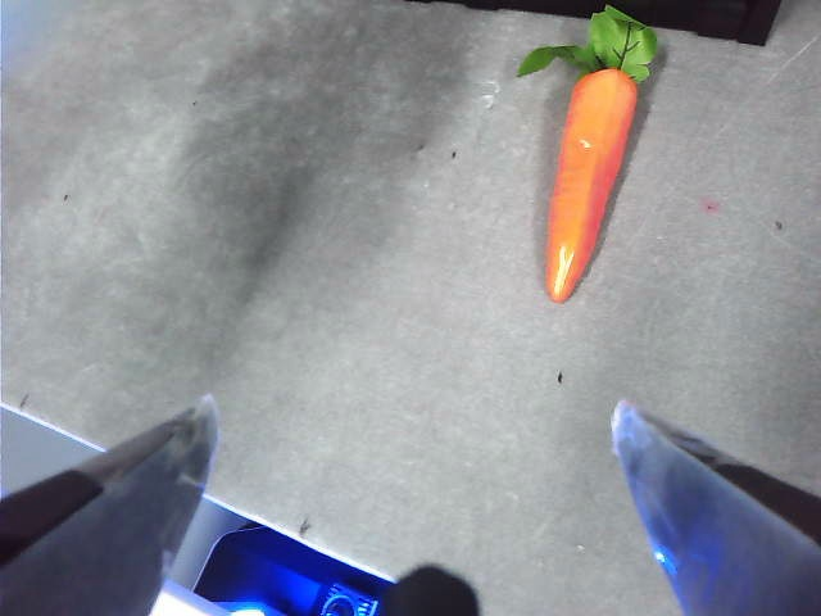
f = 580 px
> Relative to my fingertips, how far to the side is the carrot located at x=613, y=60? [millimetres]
119 mm right or so.
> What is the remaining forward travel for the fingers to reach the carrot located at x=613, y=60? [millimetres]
270 mm forward.
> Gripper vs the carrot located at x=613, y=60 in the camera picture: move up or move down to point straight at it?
That's a move up.
